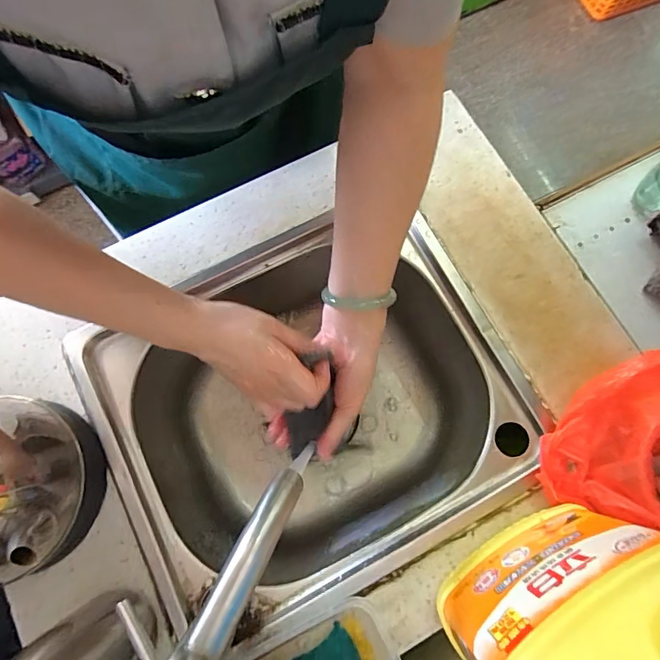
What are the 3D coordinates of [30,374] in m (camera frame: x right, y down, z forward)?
(-0.283, 0.042, 0.435)

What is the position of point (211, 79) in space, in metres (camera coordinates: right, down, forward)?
(-0.063, -0.133, 0.241)

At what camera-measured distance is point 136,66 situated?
0.21 meters

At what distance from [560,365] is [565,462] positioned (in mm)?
97

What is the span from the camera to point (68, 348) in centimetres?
43.6

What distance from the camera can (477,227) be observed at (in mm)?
478

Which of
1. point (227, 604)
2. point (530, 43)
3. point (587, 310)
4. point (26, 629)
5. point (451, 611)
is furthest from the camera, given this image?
point (530, 43)

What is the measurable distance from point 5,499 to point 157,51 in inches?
13.00

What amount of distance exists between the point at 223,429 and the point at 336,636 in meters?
0.28

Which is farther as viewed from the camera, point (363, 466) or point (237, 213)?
point (363, 466)

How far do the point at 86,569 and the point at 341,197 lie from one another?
38.4 cm

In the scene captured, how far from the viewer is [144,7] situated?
0.19 meters

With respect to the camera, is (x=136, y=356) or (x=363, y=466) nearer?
(x=136, y=356)

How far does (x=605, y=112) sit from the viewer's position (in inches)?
69.06

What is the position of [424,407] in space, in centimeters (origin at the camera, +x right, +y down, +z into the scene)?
(12.0, 9.8, 58.5)

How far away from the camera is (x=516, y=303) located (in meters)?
0.46

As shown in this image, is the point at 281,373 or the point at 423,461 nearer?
the point at 281,373

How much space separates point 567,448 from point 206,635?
1.011ft

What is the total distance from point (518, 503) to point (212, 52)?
41.5 centimetres

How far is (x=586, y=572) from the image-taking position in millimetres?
271

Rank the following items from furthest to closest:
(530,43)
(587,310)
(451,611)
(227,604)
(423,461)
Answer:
(530,43) > (423,461) > (587,310) > (451,611) > (227,604)

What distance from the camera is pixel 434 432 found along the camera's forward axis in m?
0.57

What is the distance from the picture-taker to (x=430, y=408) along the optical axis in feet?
1.91
